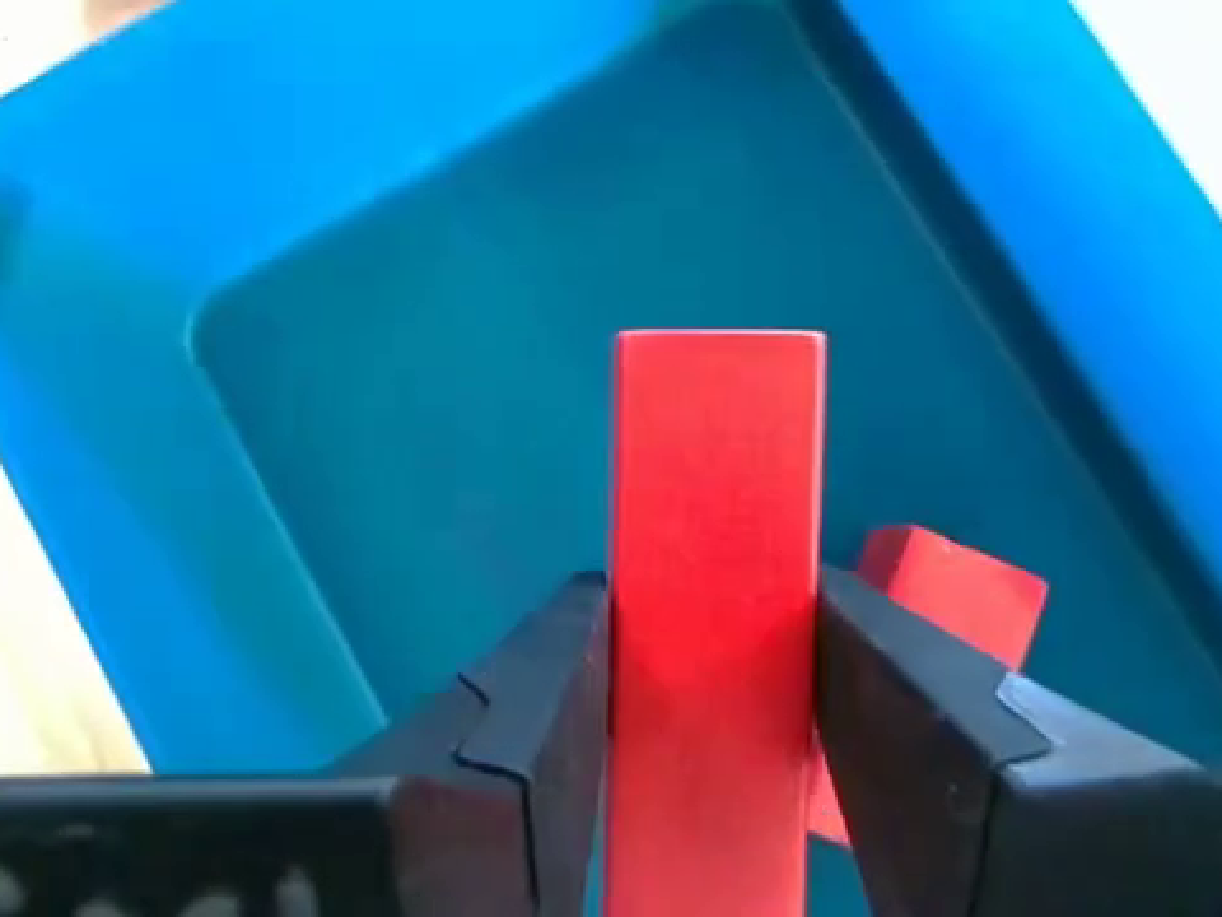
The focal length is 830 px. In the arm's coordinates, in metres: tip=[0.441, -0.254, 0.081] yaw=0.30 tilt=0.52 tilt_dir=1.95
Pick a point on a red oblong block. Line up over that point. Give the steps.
Red oblong block: at (719, 561)
Where the gripper would land: (711, 601)
Gap right in the image ≈ 0.000 m
Gap up in the image ≈ 0.004 m
Image right, in the arm's axes = (cos(yaw), sin(yaw)) = (cos(0.30), sin(0.30)) = (0.955, 0.296)
Image up, in the arm's axes = (-sin(yaw), cos(yaw)) = (-0.296, 0.955)
Move = gap right * image right + gap up * image up = 0.000 * (0.955, 0.296) + 0.004 * (-0.296, 0.955) = (-0.001, 0.004) m
Target = tip + move = (0.441, -0.254) + (-0.001, 0.004) = (0.440, -0.250) m
Length of the move = sqrt((-0.001)^2 + 0.004^2) = 0.004 m
Lined up already (within 0.02 m)? 0.004 < 0.02, so yes
